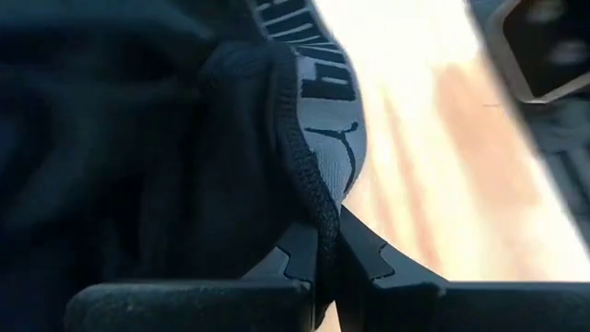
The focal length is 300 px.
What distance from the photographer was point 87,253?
0.113m

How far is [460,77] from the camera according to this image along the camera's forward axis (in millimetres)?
139

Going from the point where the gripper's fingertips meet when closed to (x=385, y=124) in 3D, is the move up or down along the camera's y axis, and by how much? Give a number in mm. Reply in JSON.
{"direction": "up", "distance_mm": 39}

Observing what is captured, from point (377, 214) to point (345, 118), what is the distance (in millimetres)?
42

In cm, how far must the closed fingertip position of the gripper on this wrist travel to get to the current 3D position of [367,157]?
3.8

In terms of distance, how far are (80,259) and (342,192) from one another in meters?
0.102

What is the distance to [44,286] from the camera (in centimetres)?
10.8

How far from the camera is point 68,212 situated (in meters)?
0.112

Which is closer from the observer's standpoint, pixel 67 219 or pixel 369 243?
pixel 369 243

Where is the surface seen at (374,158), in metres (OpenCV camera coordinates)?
(0.034, -0.005, 0.130)

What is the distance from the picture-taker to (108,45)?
12.3 centimetres

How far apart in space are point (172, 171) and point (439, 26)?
0.142 m

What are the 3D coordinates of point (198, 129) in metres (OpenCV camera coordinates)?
(-0.039, -0.016, 0.117)

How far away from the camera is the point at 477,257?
120 millimetres

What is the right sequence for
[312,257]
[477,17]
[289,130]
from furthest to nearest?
[477,17] > [289,130] > [312,257]

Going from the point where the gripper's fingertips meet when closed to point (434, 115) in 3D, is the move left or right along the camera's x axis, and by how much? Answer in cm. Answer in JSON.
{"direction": "right", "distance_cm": 5.2}

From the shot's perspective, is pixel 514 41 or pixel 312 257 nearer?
pixel 312 257

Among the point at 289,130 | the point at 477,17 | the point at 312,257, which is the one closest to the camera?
the point at 312,257

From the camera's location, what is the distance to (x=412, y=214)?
0.406 feet

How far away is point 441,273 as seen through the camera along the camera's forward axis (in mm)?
118

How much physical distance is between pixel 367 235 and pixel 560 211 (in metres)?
0.103

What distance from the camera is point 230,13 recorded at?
136 mm

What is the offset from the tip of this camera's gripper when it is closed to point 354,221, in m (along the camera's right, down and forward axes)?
(0.007, -0.004, -0.022)

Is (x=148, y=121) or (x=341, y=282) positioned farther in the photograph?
(x=148, y=121)

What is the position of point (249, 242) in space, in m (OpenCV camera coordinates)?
(-0.017, 0.025, 0.104)

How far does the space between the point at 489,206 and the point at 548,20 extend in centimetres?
7.3

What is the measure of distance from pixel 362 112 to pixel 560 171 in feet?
0.297
